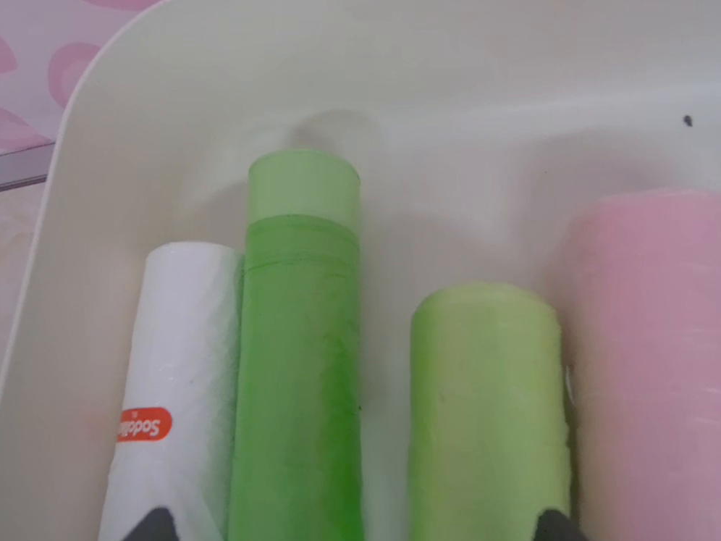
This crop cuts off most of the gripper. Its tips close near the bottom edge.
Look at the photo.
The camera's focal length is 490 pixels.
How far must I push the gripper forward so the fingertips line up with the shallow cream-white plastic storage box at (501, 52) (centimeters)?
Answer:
13.1 centimeters forward.
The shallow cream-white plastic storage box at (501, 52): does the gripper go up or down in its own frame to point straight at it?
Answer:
Go up.
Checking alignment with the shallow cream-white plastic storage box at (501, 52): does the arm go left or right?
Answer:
Should be right.
